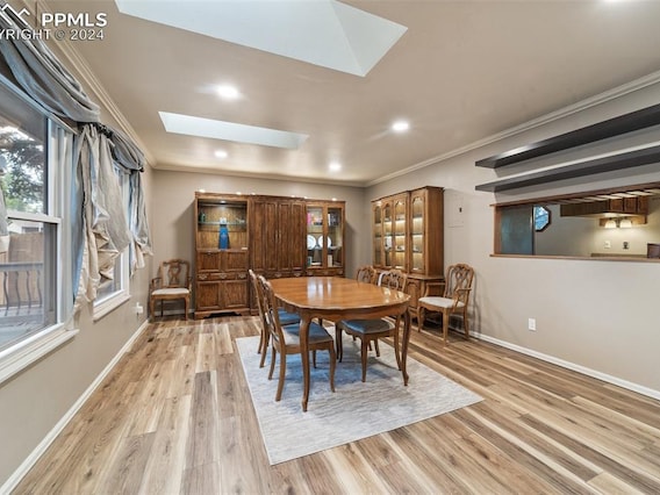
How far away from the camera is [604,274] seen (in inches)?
101

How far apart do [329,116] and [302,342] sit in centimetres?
222

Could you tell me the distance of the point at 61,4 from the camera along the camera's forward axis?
165 centimetres

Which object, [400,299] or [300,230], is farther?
[300,230]

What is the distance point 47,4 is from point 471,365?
4.13 metres

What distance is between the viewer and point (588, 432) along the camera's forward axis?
1858 mm

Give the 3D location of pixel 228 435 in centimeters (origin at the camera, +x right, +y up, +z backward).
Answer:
(-64, -119, -186)

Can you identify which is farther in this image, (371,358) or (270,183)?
(270,183)

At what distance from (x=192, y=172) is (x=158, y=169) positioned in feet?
1.67

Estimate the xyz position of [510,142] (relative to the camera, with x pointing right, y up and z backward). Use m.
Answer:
(2.08, 1.21, -3.33)

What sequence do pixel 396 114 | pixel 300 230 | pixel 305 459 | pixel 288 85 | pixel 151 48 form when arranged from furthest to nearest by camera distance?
pixel 300 230
pixel 396 114
pixel 288 85
pixel 151 48
pixel 305 459

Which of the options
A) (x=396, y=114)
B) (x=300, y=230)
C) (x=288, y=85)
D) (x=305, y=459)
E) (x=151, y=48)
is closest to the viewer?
(x=305, y=459)

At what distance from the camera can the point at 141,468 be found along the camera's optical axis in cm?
158

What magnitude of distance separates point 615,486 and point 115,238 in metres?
3.50

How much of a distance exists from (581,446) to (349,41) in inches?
120

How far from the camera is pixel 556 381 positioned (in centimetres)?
256

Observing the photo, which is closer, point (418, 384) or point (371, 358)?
point (418, 384)

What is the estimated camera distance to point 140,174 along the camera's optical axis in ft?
11.4

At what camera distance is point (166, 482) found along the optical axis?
4.87ft

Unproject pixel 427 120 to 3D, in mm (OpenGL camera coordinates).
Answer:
(1032, 1349, -3082)

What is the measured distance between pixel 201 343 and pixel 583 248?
4788 mm

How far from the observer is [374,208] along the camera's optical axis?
5505 mm

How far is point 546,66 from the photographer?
7.02ft
